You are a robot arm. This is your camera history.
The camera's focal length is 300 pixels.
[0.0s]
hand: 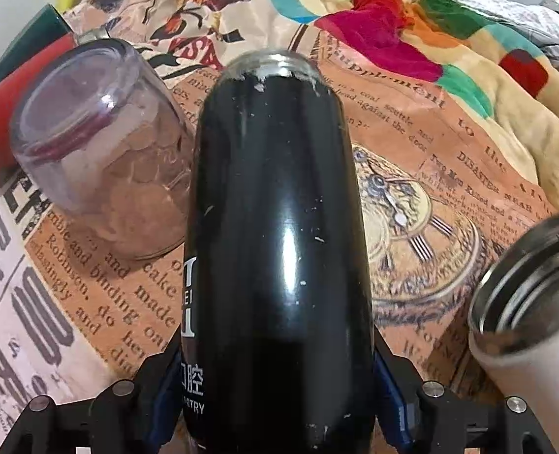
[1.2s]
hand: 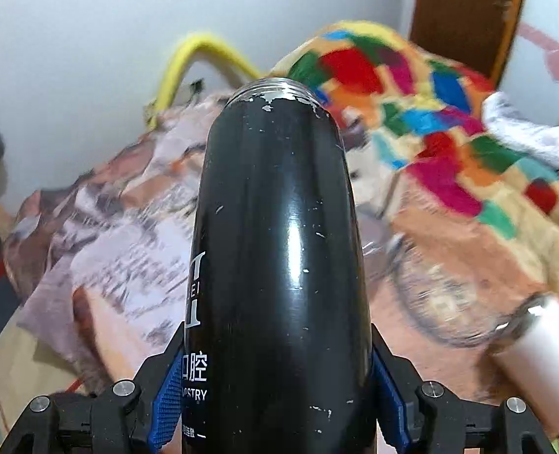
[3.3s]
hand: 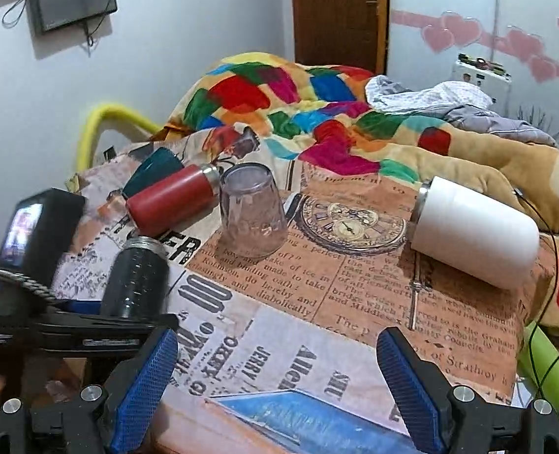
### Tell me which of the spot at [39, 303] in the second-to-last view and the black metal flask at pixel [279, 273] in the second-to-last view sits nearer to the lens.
The black metal flask at pixel [279, 273] in the second-to-last view is the nearer one.

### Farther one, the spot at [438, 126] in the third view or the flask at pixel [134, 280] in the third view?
The spot at [438, 126] in the third view is deeper.

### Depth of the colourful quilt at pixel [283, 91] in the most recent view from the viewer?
87.3 centimeters, roughly.

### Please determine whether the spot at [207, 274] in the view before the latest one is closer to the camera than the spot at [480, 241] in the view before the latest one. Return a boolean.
True

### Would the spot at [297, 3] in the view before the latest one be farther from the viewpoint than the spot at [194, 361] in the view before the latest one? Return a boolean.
True

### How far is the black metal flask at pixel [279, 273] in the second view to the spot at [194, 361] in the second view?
My estimate is 3.5 centimeters.

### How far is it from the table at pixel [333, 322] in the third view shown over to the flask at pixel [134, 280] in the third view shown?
They're about 18.5 centimeters apart.

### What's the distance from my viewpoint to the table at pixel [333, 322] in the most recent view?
Close to 27.0 centimeters.

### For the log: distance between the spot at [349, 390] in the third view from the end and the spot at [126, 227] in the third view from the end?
I'd say 10.1 centimeters.

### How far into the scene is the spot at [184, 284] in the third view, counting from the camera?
It's roughly 31.6 centimeters from the lens.

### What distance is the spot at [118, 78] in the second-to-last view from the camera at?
The camera is 102.3 centimeters from the spot at [118, 78] in the second-to-last view.

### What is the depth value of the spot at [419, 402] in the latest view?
Close to 7.1 centimeters.

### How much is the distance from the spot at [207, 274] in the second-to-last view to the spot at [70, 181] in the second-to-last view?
Roughly 138.5 centimeters in a straight line.

